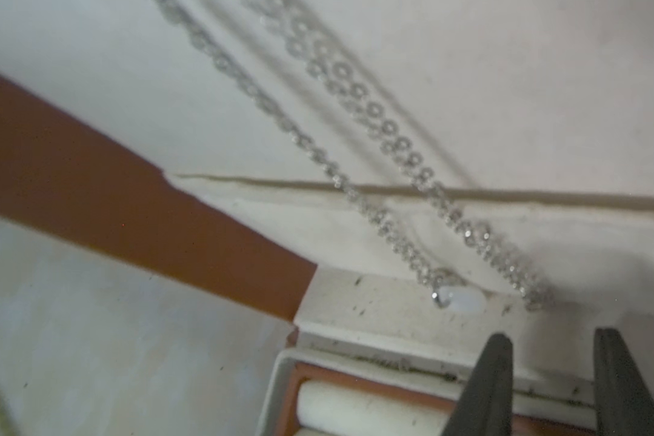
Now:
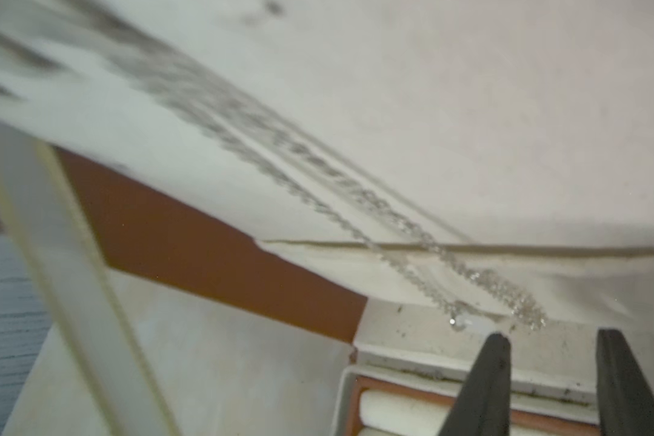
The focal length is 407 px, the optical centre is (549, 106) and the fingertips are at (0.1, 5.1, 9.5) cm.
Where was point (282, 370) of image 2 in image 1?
[195, 354]
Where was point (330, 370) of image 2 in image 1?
[259, 353]
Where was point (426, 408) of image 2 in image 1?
[387, 406]
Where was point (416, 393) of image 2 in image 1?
[375, 387]
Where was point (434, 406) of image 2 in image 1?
[399, 404]
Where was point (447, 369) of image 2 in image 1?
[418, 358]
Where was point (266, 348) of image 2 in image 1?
[176, 325]
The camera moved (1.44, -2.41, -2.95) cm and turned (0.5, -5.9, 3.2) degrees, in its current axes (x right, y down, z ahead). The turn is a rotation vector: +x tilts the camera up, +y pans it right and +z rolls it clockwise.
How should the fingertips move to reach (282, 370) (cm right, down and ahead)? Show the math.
In image 1: (195, 354)
Lens distortion: small, but non-square pixels can throw off triangulation
Depth ≈ 25.1 cm
Right of the camera ≈ -16.6 cm
Down from the camera ≈ 15.1 cm
Offset = (right, down, depth) - fingertips = (-16.6, 15.1, 25.1) - (0.1, 5.1, 9.5) = (-16.7, 10.0, 15.6) cm
Is that point where the fingertips would close? no
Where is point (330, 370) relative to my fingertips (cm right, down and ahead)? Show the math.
In image 1: (259, 353)
Lens distortion: small, but non-square pixels can throw off triangulation
Depth ≈ 23.6 cm
Right of the camera ≈ -12.8 cm
Down from the camera ≈ 14.2 cm
Offset = (right, down, depth) - fingertips = (-12.8, 14.2, 23.6) - (0.1, 5.1, 9.5) = (-12.9, 9.1, 14.1) cm
Is that point where the fingertips would close? no
